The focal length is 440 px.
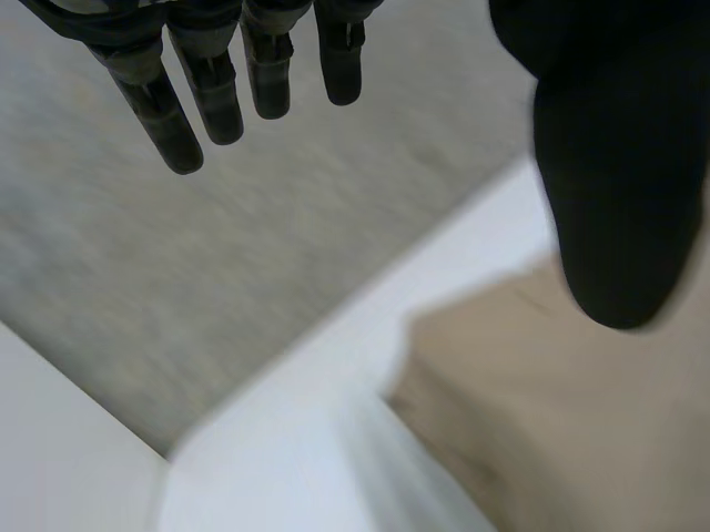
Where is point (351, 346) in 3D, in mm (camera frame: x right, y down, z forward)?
(-6, 100, 569)

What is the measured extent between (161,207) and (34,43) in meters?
0.232

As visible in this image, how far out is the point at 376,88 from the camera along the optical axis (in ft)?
2.054

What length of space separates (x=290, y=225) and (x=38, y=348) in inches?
14.96

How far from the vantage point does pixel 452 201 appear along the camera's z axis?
27.38 inches

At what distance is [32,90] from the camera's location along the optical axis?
0.525m

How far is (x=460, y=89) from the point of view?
659mm

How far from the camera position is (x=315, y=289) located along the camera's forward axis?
0.667 metres

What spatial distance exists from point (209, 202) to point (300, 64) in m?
0.227

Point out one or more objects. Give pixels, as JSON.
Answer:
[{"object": "tan cloth", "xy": [577, 411]}]

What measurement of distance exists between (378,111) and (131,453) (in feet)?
1.933

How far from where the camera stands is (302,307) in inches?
26.30

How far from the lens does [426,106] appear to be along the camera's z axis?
2.137 feet

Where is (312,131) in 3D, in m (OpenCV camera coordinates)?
(-0.062, -0.196, 0.616)

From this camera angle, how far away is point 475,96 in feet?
2.191
